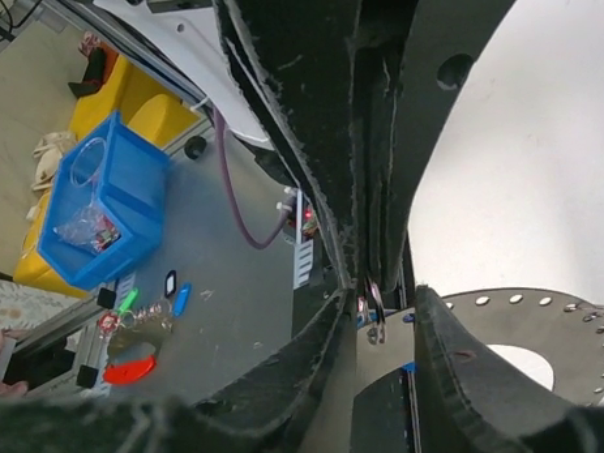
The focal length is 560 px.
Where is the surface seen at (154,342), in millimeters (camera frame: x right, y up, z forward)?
(-188, -152, 770)

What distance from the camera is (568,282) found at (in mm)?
398

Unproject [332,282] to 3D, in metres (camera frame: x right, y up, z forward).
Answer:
(0.033, -0.058, 0.581)

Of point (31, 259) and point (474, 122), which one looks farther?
point (31, 259)

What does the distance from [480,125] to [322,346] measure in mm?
486

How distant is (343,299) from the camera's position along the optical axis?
0.13m

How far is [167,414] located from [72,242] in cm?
96.0

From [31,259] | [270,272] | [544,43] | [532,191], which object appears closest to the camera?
[532,191]

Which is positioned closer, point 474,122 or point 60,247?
point 474,122

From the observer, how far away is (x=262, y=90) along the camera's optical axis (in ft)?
0.34

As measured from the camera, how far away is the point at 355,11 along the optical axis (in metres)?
0.09

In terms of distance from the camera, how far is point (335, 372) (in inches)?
3.72

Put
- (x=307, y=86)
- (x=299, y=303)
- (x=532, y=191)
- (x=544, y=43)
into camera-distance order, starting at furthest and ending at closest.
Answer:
(x=299, y=303), (x=544, y=43), (x=532, y=191), (x=307, y=86)

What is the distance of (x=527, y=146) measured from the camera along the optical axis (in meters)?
0.48

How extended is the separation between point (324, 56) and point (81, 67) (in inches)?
144.22

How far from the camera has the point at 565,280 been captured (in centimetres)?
40.0

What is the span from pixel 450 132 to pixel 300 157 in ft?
1.57

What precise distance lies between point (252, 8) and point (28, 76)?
11.331 ft

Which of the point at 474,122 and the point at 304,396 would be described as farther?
the point at 474,122

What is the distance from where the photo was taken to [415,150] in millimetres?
123

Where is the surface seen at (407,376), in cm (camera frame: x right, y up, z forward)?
(9.0, -12.7, 46.7)

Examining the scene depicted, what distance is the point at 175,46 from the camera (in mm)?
451

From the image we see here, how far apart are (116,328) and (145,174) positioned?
0.806 ft
